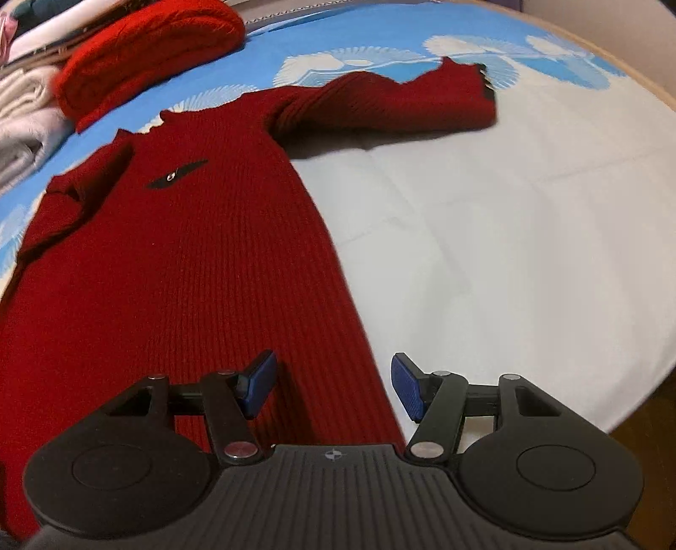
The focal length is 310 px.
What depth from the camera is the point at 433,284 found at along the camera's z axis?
0.203 metres

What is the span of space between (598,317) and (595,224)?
0.099 meters

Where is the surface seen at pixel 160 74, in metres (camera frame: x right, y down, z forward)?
(-0.482, -0.577, 0.639)

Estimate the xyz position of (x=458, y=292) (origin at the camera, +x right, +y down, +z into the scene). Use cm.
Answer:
(8.1, 0.7, 19.8)

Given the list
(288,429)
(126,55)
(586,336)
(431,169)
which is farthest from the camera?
(126,55)

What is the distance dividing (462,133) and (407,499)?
13.58 inches

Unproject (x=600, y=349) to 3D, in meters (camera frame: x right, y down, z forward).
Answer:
(0.181, 0.045, 0.155)

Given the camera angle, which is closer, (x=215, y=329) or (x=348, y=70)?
(x=215, y=329)

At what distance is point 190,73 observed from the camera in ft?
2.122

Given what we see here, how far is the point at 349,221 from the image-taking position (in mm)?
241

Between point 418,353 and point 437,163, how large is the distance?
18.3cm

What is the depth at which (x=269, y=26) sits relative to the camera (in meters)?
0.771

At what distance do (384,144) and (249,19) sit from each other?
3.964 feet

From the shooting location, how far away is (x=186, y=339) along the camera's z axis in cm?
16.4

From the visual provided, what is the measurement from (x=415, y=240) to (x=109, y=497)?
22.4cm

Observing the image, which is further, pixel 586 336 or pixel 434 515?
pixel 586 336

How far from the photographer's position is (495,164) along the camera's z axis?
26.2cm

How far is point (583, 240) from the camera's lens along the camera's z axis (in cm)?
20.3

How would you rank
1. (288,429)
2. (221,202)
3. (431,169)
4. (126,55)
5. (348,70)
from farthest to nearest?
1. (126,55)
2. (348,70)
3. (431,169)
4. (221,202)
5. (288,429)

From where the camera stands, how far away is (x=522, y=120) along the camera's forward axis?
0.304 m

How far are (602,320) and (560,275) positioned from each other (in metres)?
0.048

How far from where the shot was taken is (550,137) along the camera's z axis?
28.1cm

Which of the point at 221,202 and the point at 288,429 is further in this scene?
the point at 221,202
